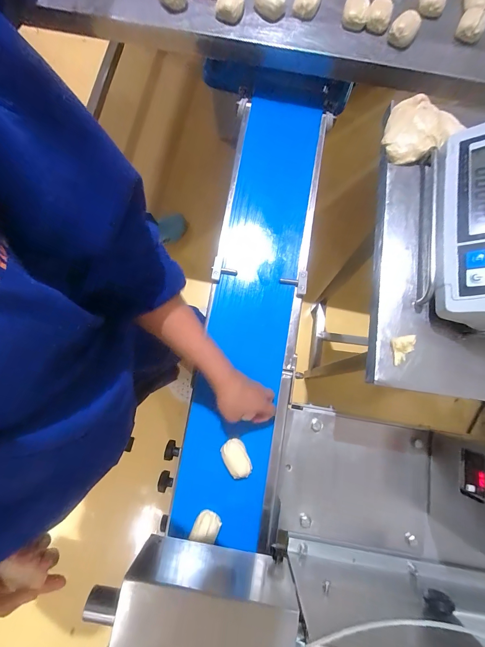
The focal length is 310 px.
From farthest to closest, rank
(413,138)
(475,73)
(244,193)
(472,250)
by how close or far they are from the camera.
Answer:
(244,193)
(475,73)
(413,138)
(472,250)

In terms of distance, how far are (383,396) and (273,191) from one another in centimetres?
100.8

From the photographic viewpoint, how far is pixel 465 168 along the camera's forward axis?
0.378 meters

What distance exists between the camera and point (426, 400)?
4.300ft

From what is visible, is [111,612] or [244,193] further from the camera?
[244,193]

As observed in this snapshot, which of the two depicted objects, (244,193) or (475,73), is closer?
(475,73)

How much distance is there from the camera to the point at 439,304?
0.358 metres

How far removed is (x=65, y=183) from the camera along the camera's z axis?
0.249 meters

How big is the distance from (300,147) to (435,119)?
0.397m

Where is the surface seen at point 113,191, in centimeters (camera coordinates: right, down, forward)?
(-10.9, -11.1, 26.0)

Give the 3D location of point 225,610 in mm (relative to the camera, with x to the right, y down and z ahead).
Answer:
(-19, 314, 336)

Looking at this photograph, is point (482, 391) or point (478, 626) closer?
point (482, 391)

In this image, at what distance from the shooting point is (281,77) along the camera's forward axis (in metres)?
0.649

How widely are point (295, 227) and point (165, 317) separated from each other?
75.0cm

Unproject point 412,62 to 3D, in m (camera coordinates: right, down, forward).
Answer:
(0.289, -0.444, 0.522)

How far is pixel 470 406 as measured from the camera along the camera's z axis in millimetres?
1232

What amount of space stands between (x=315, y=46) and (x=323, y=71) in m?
0.043

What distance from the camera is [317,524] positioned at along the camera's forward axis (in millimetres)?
548

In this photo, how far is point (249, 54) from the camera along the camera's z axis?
612 millimetres

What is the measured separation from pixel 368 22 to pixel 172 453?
851mm

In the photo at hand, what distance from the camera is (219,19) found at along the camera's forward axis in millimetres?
572

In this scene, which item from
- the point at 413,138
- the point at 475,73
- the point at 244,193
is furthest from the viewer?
the point at 244,193

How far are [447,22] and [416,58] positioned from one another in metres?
0.120
